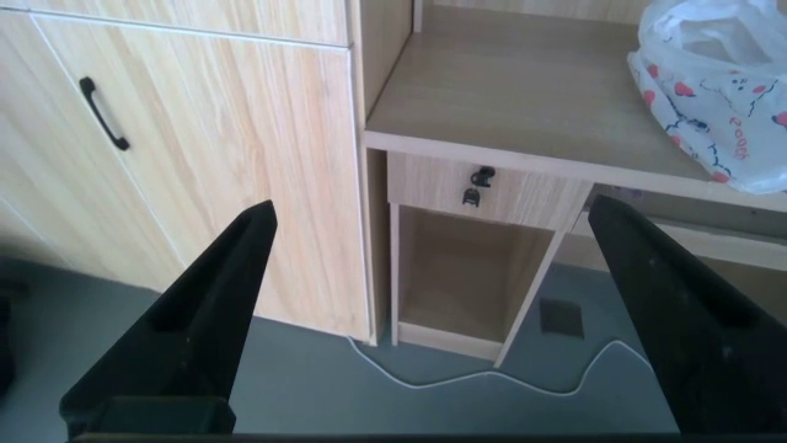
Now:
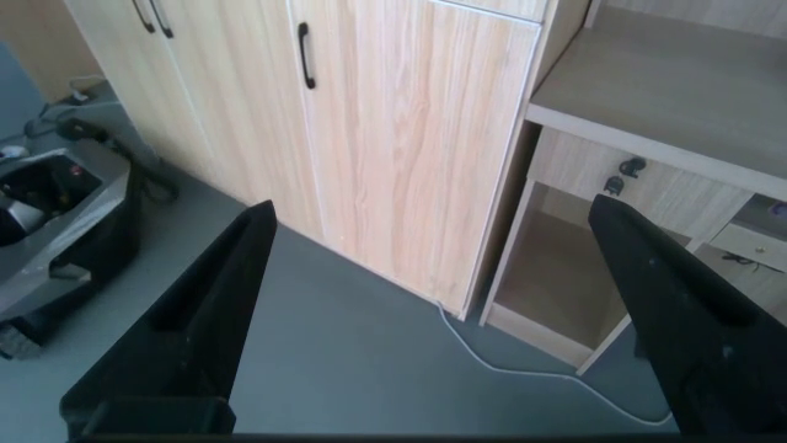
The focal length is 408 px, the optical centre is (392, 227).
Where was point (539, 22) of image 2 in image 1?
[346, 46]
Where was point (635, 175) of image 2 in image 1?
[487, 184]
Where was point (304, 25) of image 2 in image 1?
[87, 80]
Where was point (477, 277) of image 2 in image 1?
[374, 304]
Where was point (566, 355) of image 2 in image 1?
[480, 352]
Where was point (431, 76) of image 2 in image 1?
[253, 118]
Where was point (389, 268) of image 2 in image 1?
[283, 314]
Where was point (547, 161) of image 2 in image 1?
[403, 184]
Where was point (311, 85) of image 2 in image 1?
[123, 146]
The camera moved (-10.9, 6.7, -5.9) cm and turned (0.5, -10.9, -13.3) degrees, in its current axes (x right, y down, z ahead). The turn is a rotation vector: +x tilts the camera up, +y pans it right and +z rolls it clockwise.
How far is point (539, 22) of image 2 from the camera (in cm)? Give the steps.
Same point in image 1: (346, 46)
Lens distortion: small
With the camera's turn undone = (346, 46) rotated by (-0.5, 10.9, 13.3) degrees = (466, 52)
Shift in x = 466 - 539 = -73 px
Pixels from centre = 466 - 392 = 74 px
Depth = (focal length * move right - pixels from centre * move ahead) / shift = (408 * (-10.9) - 74 * (-5.9)) / (-73) = (-4447.2 - (-436.6)) / (-73) = -4010.6 / (-73) = 54.9 cm
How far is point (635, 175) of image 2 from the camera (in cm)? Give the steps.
Same point in image 1: (487, 184)
Lens distortion: small
With the camera's turn undone = (487, 184) rotated by (-0.5, 10.9, 13.3) degrees = (581, 219)
Shift in x = 581 - 635 = -54 px
Pixels from centre = 581 - 392 = 189 px
Depth = (focal length * move right - pixels from centre * move ahead) / shift = (408 * (-10.9) - 189 * (-5.9)) / (-54) = (-4447.2 - (-1115.1)) / (-54) = -3332.1 / (-54) = 61.7 cm
